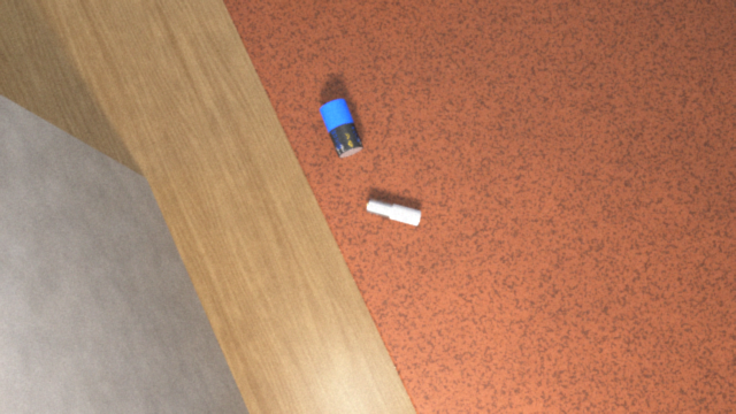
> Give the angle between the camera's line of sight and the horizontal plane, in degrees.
82°
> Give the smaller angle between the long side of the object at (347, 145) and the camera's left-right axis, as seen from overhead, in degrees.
68°
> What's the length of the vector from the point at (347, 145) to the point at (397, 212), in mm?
78 millimetres
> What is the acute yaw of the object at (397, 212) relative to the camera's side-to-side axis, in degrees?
15°
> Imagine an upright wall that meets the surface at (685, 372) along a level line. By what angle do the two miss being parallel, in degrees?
90°
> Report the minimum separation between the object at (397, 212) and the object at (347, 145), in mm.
46 millimetres
